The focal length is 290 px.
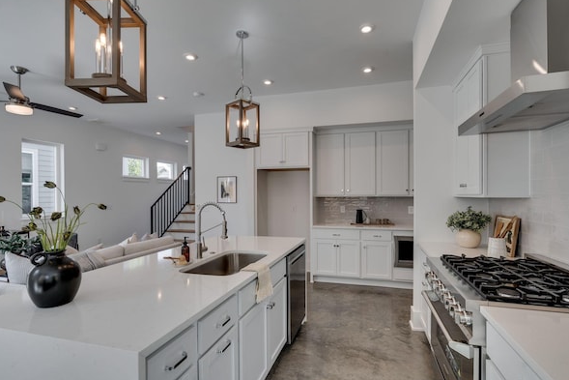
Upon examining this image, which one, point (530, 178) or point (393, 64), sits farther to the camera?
point (393, 64)

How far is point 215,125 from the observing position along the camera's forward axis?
569 cm

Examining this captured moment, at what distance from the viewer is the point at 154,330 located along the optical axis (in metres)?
1.03

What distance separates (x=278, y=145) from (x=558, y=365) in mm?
4192

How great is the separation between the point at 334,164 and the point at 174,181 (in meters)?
5.59

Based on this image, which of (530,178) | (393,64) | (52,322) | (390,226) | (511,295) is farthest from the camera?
(390,226)

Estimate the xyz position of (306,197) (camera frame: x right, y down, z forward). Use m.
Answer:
(0.41, 0.14, 5.32)

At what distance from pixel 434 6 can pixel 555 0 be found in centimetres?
81

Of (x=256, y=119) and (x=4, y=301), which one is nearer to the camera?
(x=4, y=301)

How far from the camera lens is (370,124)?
439 centimetres

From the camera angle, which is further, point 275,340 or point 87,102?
point 87,102

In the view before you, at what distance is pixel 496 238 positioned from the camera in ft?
7.43

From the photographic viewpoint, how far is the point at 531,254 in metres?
2.01

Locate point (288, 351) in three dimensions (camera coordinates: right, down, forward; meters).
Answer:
(0.04, 1.42, 2.55)

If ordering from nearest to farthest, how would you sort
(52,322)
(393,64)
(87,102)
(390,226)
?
1. (52,322)
2. (393,64)
3. (390,226)
4. (87,102)

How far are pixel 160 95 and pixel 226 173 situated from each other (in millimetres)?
1719

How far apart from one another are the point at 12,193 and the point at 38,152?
3.27 ft

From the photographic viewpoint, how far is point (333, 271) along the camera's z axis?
4.49m

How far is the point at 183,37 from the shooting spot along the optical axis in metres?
3.03

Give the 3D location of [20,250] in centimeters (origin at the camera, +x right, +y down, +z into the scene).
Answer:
(-301, 69, 338)

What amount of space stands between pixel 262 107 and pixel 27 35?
2897 mm

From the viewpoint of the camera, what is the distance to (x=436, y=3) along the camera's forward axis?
2048 millimetres

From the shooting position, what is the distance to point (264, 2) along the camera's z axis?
2.46 metres
